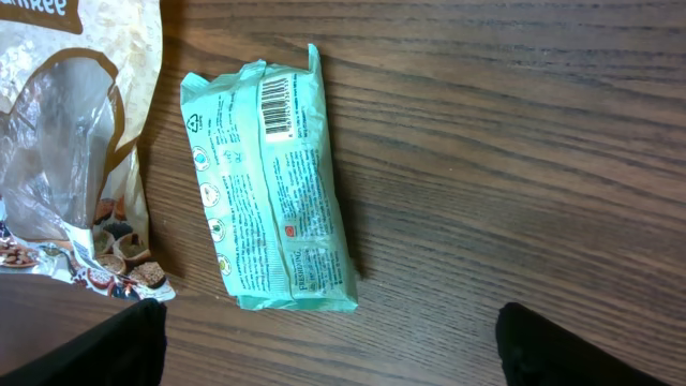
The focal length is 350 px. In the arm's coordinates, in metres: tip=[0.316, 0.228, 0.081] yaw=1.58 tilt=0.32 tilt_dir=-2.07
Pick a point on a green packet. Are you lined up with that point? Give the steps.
Green packet: at (253, 112)
Where the gripper would land: (388, 215)
Error right in the picture ≈ -0.060 m
Error up in the picture ≈ 0.052 m
Picture right, in the arm's axes = (cos(yaw), sin(yaw)) = (cos(1.58), sin(1.58)) = (-0.009, 1.000)
Picture up, in the arm's axes = (-sin(yaw), cos(yaw)) = (-1.000, -0.009)
Move = error right * picture right + error up * picture up = -0.060 * (-0.009, 1.000) + 0.052 * (-1.000, -0.009) = (-0.051, -0.060) m
Goal = tip + move = (0.316, 0.228) + (-0.051, -0.060) = (0.265, 0.168) m
Distance to move = sqrt((-0.051)^2 + (-0.060)^2) = 0.079 m
Lined up (within 0.02 m)? 0.079 >= 0.02, so no
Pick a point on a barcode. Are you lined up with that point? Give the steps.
Barcode: at (274, 106)
Where the gripper would land: (388, 215)
Error right in the picture ≈ -0.049 m
Error up in the picture ≈ 0.053 m
Picture right, in the arm's axes = (cos(yaw), sin(yaw)) = (cos(1.58), sin(1.58)) = (-0.009, 1.000)
Picture up, in the arm's axes = (-sin(yaw), cos(yaw)) = (-1.000, -0.009)
Move = error right * picture right + error up * picture up = -0.049 * (-0.009, 1.000) + 0.053 * (-1.000, -0.009) = (-0.053, -0.049) m
Goal = tip + move = (0.316, 0.228) + (-0.053, -0.049) = (0.263, 0.179) m
Distance to move = sqrt((-0.053)^2 + (-0.049)^2) = 0.072 m
Lined up (within 0.02 m)? 0.072 >= 0.02, so no
